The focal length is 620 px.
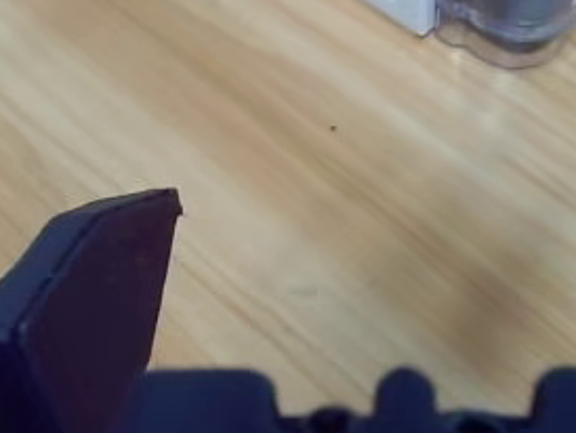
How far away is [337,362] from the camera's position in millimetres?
298

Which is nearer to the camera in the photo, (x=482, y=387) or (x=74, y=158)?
(x=482, y=387)

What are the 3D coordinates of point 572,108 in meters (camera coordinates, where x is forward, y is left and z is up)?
(0.319, -0.153, 0.059)

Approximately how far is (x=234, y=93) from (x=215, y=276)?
4.15 inches

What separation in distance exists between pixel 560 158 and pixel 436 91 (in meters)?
0.077

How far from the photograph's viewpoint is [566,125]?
31.6 cm

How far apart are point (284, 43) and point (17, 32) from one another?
6.25 inches

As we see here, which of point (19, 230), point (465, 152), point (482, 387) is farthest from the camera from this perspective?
point (19, 230)

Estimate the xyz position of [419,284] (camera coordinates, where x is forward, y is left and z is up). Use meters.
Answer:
(0.303, -0.064, -0.034)

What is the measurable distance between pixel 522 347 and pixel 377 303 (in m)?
0.073

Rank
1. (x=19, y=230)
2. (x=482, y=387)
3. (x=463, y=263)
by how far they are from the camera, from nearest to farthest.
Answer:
1. (x=482, y=387)
2. (x=463, y=263)
3. (x=19, y=230)

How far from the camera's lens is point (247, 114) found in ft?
1.164

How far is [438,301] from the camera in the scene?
0.978 feet

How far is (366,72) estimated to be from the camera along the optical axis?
0.350 m

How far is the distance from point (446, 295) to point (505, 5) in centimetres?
14.5

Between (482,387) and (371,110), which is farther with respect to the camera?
(371,110)

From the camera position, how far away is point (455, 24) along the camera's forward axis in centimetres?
33.0

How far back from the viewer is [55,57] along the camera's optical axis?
1.281ft

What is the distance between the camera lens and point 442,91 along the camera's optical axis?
0.337 metres

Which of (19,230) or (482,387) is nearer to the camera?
(482,387)

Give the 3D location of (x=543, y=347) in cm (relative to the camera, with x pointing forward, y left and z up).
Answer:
(28.0, -12.0, -6.3)

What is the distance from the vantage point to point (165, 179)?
351 mm

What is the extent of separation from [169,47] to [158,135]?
0.057 m
